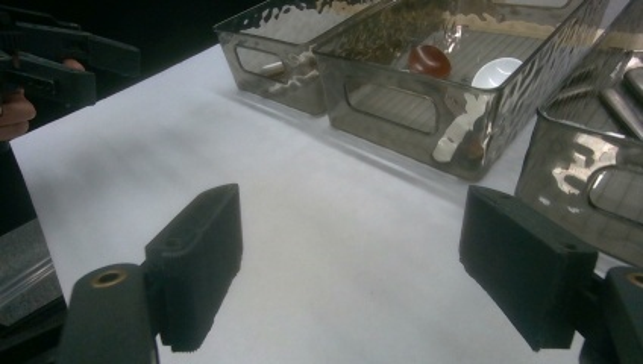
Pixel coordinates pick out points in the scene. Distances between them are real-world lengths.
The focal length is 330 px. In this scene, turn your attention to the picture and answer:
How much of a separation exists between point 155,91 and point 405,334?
0.446m

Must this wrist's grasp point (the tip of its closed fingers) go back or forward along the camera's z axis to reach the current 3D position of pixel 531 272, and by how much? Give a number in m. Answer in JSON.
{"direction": "back", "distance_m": 0.041}

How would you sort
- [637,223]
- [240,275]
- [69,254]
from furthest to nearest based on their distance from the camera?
[69,254] > [240,275] > [637,223]

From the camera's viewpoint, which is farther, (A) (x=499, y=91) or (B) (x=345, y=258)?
(B) (x=345, y=258)

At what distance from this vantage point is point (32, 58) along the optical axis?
0.694 feet

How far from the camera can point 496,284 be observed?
82 millimetres

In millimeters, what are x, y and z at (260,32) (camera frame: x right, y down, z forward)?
(-78, -191, 419)

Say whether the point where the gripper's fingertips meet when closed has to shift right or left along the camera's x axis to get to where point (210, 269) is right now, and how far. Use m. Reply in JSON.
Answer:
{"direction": "left", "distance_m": 0.034}

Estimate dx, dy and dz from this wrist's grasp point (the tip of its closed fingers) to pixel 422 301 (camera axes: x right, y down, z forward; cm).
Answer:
(4.9, 6.1, 7.5)

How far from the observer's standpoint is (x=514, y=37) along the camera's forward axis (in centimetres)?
38.2

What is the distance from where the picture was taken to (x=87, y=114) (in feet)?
1.458

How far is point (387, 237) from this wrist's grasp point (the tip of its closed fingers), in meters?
0.120

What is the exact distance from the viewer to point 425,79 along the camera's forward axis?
0.211 meters

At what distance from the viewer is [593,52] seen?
0.201 metres

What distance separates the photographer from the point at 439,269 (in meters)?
0.199

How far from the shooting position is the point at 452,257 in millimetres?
203

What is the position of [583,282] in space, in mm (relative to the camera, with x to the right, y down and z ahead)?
(52, 20, 65)

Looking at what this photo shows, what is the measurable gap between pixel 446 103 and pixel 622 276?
0.548 ft

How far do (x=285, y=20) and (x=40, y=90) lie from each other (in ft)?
1.012

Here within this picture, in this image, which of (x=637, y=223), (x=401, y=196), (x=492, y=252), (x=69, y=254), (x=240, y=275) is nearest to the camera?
(x=492, y=252)

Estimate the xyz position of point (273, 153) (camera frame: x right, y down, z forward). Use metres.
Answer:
(-0.044, -0.026, 0.310)

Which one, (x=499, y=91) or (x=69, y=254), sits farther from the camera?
(x=69, y=254)

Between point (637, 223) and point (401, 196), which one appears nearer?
point (637, 223)

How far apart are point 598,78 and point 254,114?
0.314m

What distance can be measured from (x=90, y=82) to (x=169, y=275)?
0.710 feet

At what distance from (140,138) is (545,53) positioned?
1.283 ft

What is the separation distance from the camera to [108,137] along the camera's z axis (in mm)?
391
